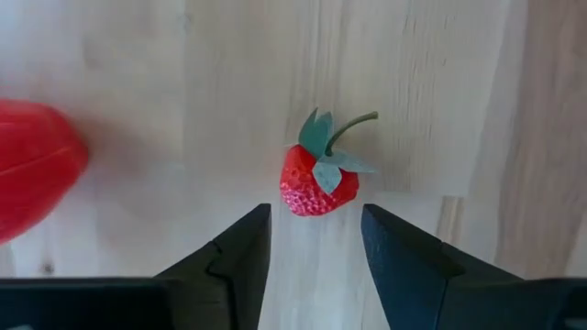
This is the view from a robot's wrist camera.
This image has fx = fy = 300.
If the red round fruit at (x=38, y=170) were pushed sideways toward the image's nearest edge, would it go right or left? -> left
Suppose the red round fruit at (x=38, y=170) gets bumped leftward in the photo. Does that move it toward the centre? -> no
